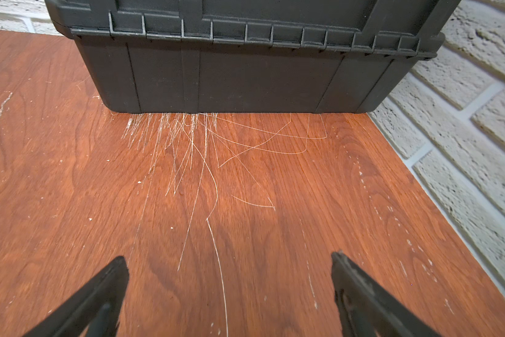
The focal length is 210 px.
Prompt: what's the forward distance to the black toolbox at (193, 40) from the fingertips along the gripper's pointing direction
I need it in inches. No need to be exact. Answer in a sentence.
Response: The black toolbox at (193, 40) is 6 inches ahead.

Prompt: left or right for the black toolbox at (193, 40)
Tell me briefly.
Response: From what I can see, left.

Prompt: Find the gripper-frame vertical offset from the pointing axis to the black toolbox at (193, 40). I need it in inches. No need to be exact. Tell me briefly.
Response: 3 inches up in the wrist view.

